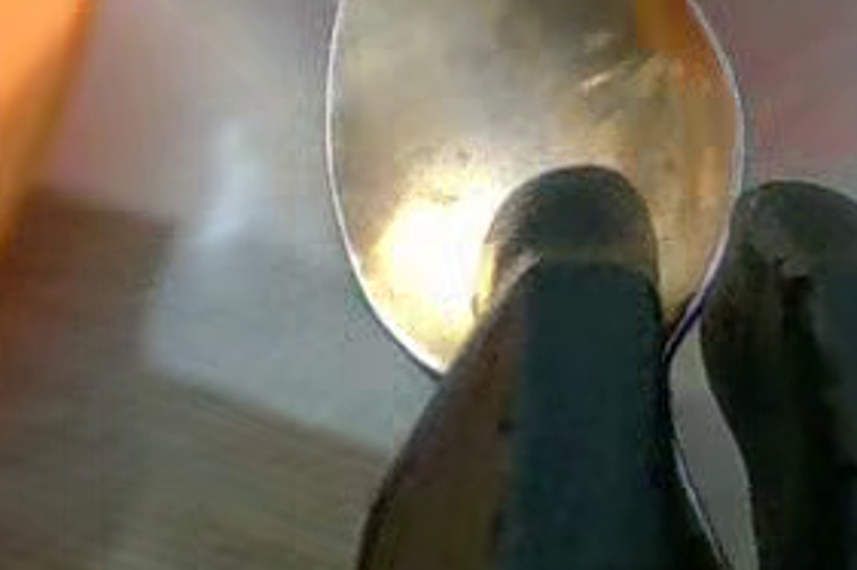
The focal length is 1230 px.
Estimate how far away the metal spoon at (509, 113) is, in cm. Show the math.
Real span ≈ 4.1 cm
Endpoints: (327, 155), (728, 64)
Span in pixels = sqrt((728 - 327)^2 + (155 - 64)^2) = 411 px
Depth = focal length * real span / span in pixels = 1230 * 4.1 / 411 = 12.3 cm
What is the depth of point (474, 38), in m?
0.12
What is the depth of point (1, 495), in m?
0.09
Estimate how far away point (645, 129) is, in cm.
11.6
